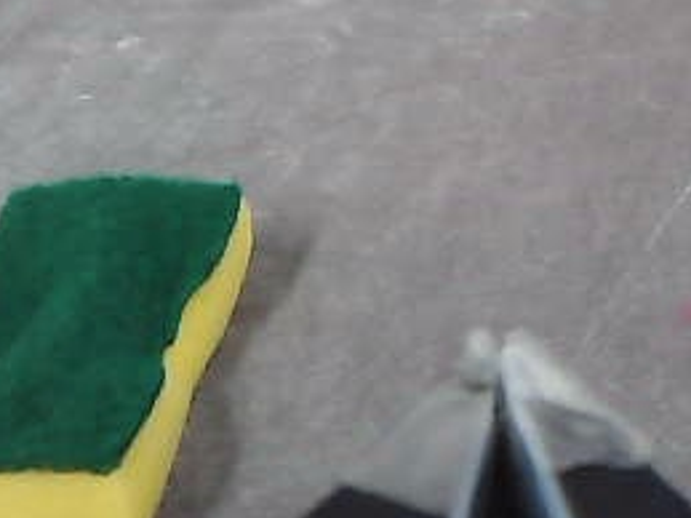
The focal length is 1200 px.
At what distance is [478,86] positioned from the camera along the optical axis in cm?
40.8

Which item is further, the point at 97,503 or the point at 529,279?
the point at 529,279

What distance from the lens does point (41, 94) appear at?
18.42 inches

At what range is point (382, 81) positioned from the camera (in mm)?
425

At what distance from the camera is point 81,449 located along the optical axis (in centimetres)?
27.0

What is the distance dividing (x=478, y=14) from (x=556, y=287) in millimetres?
162

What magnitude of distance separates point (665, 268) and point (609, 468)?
0.227 m

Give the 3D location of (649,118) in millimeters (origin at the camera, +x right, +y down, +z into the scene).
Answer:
(96, -44, 372)

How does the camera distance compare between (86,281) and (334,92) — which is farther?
(334,92)

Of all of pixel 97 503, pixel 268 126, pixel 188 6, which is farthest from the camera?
pixel 188 6

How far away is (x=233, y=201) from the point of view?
0.331 m

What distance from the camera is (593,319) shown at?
1.013 feet

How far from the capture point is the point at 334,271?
0.348m

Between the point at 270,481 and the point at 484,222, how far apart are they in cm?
10.2

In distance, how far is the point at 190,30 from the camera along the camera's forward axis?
0.487 m

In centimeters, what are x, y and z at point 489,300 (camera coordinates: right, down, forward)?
(3.9, 1.1, 32.3)

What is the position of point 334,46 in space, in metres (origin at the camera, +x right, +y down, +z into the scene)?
(-0.004, -0.080, 0.452)

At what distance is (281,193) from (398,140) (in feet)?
0.139

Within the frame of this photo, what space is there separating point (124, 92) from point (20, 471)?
215 millimetres

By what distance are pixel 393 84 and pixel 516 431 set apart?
0.321 m

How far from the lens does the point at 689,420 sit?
0.277 meters

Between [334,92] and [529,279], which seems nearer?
[529,279]

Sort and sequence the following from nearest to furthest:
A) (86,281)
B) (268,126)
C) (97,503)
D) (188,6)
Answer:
1. (97,503)
2. (86,281)
3. (268,126)
4. (188,6)
